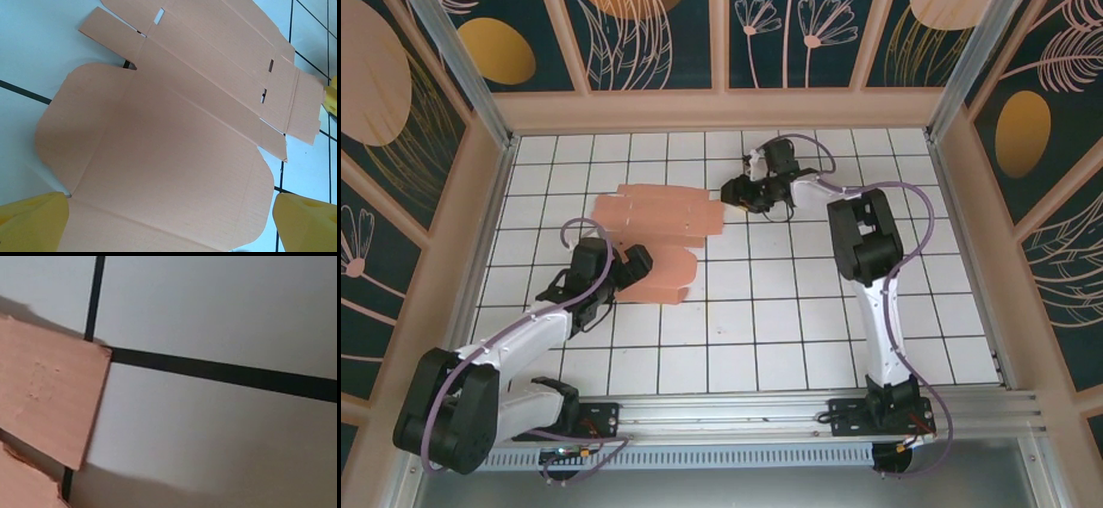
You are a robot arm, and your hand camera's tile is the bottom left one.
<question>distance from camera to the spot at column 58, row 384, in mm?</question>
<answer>138 millimeters.</answer>
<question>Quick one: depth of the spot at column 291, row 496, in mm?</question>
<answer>92 millimeters, roughly.</answer>
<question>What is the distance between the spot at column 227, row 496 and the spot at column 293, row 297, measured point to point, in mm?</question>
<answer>The distance is about 42 millimeters.</answer>
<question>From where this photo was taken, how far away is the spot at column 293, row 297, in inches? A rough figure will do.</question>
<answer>Maybe 4 inches.</answer>
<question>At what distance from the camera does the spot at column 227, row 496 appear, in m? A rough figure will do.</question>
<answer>The camera is 0.10 meters from the spot at column 227, row 496.</answer>
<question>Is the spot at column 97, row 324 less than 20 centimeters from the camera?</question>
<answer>yes</answer>
